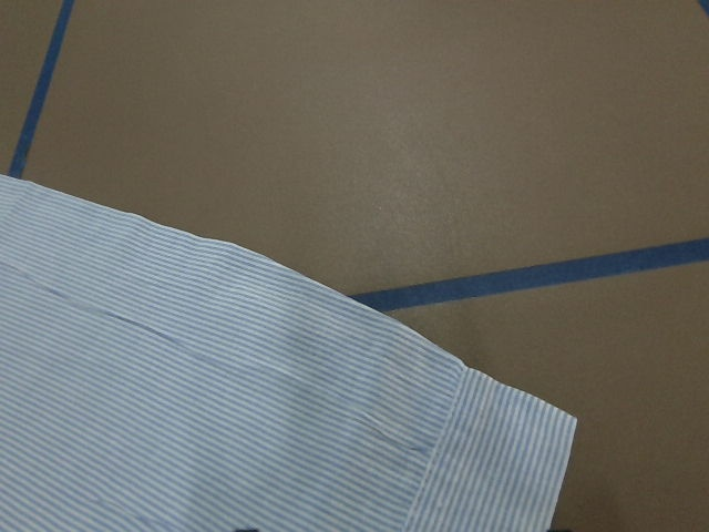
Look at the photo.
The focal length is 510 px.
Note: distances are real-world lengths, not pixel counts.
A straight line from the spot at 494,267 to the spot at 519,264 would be 0.01 m long.
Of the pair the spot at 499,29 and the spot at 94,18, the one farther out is the spot at 94,18.
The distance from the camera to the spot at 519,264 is 0.22 m.
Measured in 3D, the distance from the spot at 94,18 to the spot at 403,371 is 0.33 m.
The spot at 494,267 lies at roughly 0.22 m from the camera.
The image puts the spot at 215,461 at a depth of 0.20 m.
